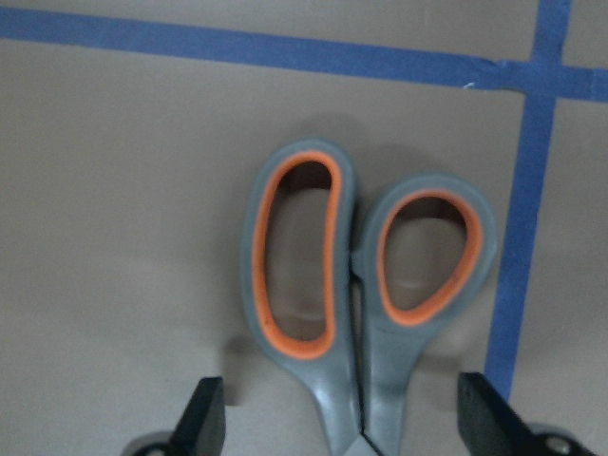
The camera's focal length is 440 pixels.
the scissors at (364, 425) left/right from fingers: right 0.7 cm
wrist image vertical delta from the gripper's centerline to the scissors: down 0.5 cm
